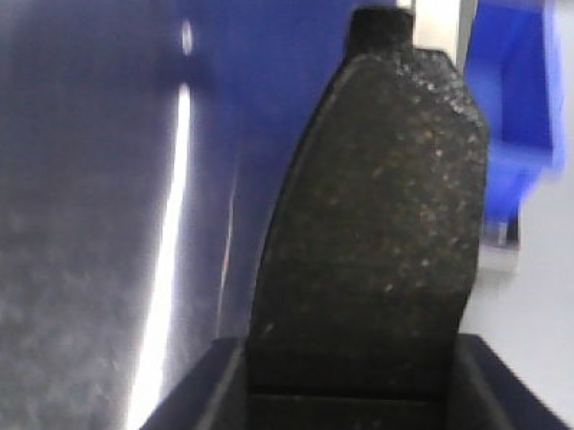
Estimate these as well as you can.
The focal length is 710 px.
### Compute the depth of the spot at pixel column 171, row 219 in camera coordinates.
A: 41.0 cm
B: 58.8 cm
A

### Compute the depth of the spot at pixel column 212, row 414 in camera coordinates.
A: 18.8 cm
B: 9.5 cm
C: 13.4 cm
B

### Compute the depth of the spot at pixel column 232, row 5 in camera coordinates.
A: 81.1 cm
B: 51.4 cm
B

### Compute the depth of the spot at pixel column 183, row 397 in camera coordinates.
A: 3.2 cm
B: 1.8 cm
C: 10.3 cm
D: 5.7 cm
C

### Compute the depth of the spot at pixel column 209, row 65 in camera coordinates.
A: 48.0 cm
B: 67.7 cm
A

